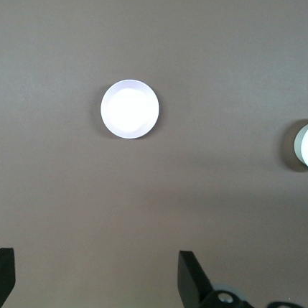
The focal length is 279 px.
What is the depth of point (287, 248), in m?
0.65
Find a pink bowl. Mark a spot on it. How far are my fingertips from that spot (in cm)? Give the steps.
Where the fingertips would meet: pixel (96, 267), depth ≈ 16.4 cm
Pink bowl: pixel (130, 109), depth ≈ 60.9 cm
Forward = object depth - fingertip depth = 60.9 - 16.4 = 44.5 cm
Right of the fingertips ≈ 4.5 cm
Down from the fingertips ≈ -17.6 cm
Distance = √(forward² + right² + down²) = √(44.5² + 4.5² + (-17.6)²) = 48.1 cm
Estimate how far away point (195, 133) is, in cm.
62.0
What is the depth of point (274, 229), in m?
0.64
